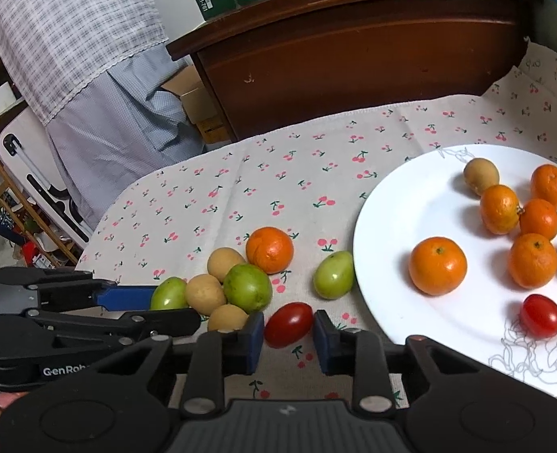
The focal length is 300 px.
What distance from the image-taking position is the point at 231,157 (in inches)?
14.11

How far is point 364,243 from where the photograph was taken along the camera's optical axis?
18.3 centimetres

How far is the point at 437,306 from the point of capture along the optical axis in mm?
143

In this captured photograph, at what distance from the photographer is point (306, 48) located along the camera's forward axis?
328 millimetres

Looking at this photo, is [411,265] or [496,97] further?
[496,97]

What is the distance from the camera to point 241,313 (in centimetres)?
16.9

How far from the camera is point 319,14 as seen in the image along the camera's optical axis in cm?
28.9

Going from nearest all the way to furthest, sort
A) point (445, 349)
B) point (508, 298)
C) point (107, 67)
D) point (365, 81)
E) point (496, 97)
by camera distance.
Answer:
point (445, 349) < point (508, 298) < point (496, 97) < point (365, 81) < point (107, 67)

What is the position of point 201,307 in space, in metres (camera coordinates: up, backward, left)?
(-0.053, -0.188, 0.051)

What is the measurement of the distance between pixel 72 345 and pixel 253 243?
5.20 inches

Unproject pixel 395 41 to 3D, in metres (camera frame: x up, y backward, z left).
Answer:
(0.224, -0.290, -0.136)

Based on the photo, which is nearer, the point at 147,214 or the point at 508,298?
the point at 508,298

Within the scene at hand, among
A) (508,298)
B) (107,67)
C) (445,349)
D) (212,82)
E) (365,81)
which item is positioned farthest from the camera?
(107,67)

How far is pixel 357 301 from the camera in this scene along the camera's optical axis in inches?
6.73

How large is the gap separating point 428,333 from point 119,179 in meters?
0.670

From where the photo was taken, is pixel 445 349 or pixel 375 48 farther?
pixel 375 48

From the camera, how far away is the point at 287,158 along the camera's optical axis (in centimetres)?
31.1

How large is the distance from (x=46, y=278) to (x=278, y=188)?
21.4cm

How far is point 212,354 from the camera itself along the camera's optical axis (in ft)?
0.255

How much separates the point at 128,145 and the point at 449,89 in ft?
1.939

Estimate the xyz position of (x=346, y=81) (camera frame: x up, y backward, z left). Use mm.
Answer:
(188, -348, -86)

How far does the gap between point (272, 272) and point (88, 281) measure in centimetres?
13.5

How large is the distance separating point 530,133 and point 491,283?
0.204 metres
